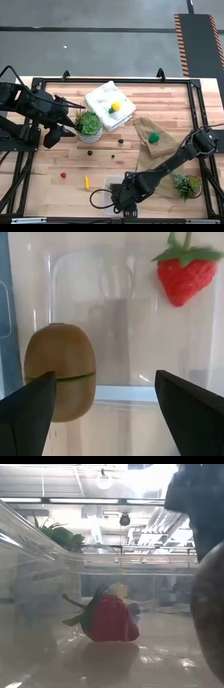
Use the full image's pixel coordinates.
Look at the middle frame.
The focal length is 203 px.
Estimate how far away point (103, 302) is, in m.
0.16
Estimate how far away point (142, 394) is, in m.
0.16
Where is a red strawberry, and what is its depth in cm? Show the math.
Location: (186, 275)
Opposite edges: (160, 253), (208, 285)
Span in pixels = √((208 − 160)² + (285 − 253)²) = 58 px
True span ≈ 3.5 cm
Depth = focal length × true span ÷ span in pixels = 203 × 3.5 ÷ 58 = 12.2 cm
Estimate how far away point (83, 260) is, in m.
0.15
